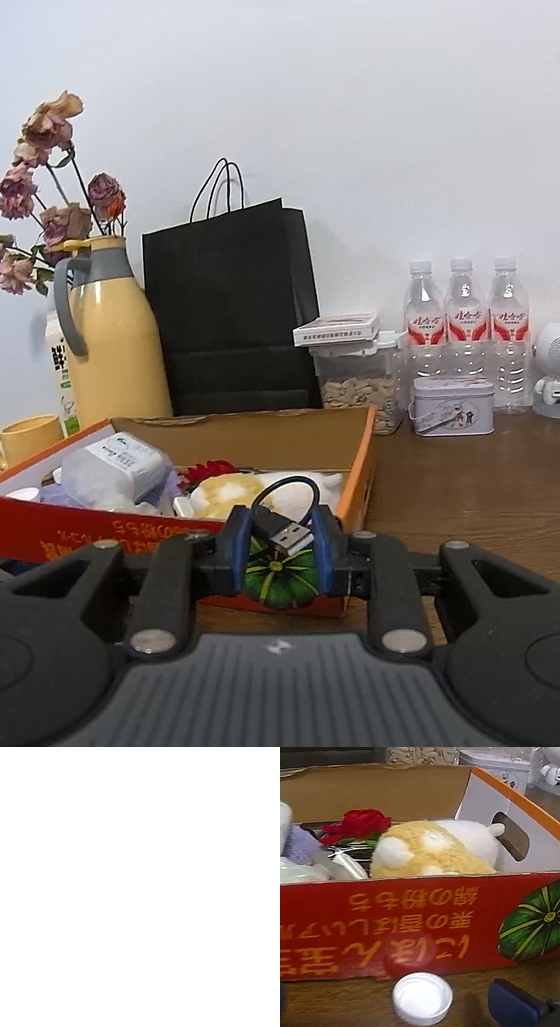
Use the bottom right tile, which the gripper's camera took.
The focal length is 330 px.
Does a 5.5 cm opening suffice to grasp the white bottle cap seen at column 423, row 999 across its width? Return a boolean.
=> true
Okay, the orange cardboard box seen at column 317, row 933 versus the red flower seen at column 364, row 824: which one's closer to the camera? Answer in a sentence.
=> Out of the orange cardboard box seen at column 317, row 933 and the red flower seen at column 364, row 824, closest to the camera is the orange cardboard box.
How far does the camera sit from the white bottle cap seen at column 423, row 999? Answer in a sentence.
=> The white bottle cap seen at column 423, row 999 is at a depth of 16.1 cm.
